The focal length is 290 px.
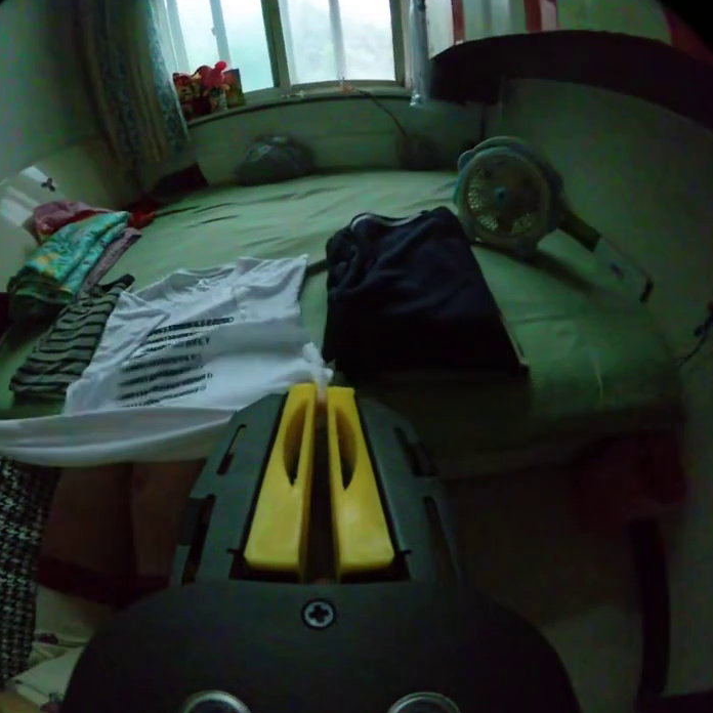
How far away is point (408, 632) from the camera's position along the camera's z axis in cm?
3.6

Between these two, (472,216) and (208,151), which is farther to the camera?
(208,151)

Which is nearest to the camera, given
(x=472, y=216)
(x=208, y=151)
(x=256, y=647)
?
(x=256, y=647)

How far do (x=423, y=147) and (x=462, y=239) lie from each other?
1302 millimetres

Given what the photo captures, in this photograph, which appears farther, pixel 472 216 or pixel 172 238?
pixel 172 238

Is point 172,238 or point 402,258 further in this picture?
point 172,238

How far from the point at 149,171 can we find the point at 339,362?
1.98m

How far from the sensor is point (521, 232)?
66.0 centimetres

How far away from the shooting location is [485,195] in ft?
2.22

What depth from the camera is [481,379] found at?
1.359 feet

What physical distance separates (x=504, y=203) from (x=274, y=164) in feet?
3.97

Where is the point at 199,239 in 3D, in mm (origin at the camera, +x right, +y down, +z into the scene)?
(-531, -423, 873)

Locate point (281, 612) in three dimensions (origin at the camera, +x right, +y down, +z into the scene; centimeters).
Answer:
(-1.3, 4.6, 3.8)

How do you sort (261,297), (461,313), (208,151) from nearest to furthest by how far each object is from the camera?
(461,313) < (261,297) < (208,151)

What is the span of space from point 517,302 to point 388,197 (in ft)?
2.38

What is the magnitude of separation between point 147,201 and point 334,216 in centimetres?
131.0

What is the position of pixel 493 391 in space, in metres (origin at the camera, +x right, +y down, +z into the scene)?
(0.214, 0.050, 0.422)

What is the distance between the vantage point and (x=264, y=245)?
767 mm

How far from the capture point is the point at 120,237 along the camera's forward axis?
92.4cm

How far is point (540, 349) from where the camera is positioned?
1.564 ft

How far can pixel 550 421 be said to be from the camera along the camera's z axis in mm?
422

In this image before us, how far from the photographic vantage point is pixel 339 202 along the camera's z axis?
40.38 inches

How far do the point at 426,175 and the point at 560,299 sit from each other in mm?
1077
